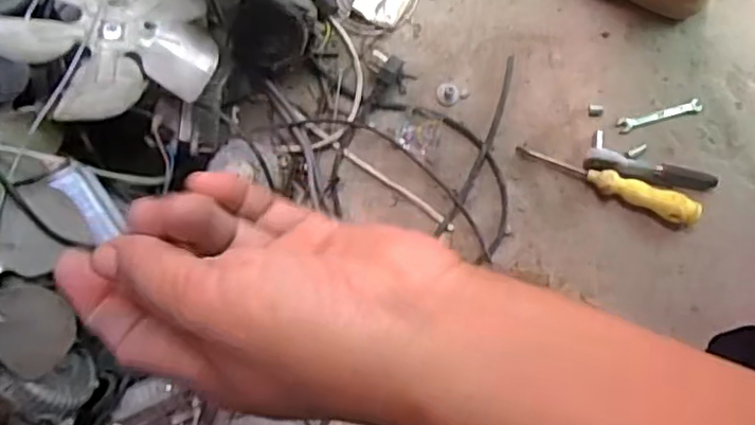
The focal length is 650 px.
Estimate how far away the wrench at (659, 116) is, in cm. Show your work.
Edge pixels: (616, 128), (702, 104)
Physical size parallel to the image plane ≈ 10.3 cm
Apparent size = √((702 - 616)² + (128 - 104)²) = 89 px
Depth = focal length × physical size / apparent size = 650 × 10.3 / 89 = 75.2 cm
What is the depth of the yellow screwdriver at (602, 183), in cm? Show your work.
Edge pixels: (520, 146), (696, 222)
Physical size parallel to the image plane ≈ 21.0 cm
Apparent size = √((696 - 520)² + (222 - 146)²) = 192 px
Depth = focal length × physical size / apparent size = 650 × 21.0 / 192 = 71.1 cm
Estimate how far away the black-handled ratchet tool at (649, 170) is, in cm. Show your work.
Edge pixels: (592, 141), (715, 188)
Physical size parallel to the image plane ≈ 14.7 cm
Apparent size = √((715 - 592)² + (188 - 141)²) = 132 px
Depth = focal length × physical size / apparent size = 650 × 14.7 / 132 = 72.4 cm
